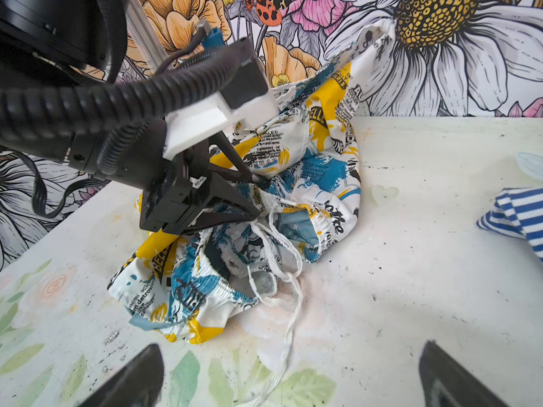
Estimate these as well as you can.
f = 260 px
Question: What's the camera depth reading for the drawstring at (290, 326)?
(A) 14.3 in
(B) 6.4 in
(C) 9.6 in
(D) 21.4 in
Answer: C

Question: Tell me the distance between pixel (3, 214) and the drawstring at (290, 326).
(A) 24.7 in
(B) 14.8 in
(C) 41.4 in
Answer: A

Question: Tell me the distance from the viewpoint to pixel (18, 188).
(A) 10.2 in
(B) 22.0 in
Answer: B

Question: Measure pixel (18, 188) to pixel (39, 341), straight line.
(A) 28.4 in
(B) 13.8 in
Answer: B

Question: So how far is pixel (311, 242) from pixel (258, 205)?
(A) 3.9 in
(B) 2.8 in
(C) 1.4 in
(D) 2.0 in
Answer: B

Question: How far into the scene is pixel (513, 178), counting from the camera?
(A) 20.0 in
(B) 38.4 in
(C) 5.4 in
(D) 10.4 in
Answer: D

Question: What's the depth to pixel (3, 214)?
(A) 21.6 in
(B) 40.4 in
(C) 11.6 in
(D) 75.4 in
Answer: A

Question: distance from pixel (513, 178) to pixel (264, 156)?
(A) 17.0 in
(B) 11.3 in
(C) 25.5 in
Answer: B

